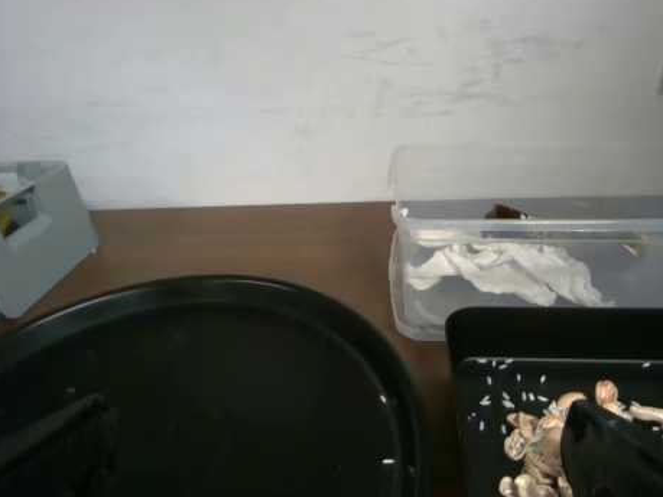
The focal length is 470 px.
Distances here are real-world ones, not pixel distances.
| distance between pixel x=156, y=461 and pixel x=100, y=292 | 23.8 centimeters |
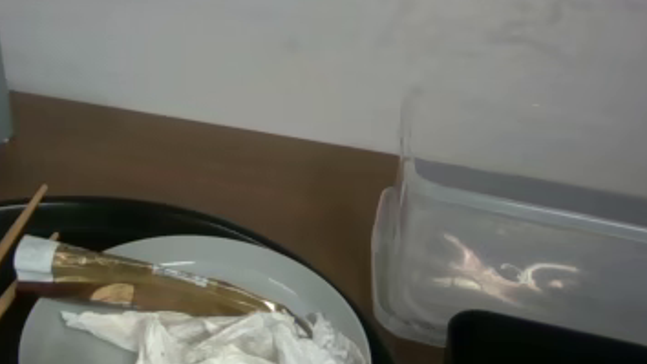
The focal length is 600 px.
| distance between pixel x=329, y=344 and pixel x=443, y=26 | 36.9 centimeters |
